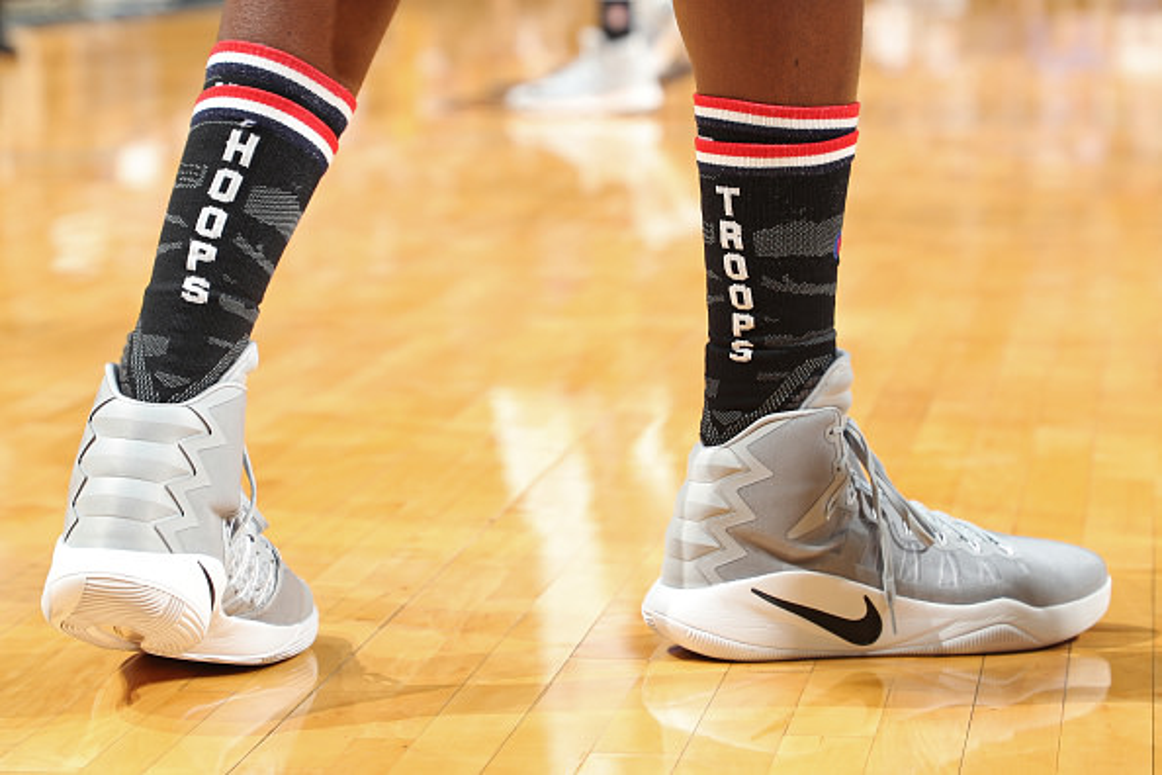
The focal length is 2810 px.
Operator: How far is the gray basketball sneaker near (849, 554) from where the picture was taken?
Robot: 197.8 cm
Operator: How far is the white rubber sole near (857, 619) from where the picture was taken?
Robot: 196.9 cm
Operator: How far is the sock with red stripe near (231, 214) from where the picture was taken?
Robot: 183.7 cm
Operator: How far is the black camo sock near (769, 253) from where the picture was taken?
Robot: 191.9 cm
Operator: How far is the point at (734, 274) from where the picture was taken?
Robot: 192.5 cm
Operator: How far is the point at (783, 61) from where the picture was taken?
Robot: 187.4 cm
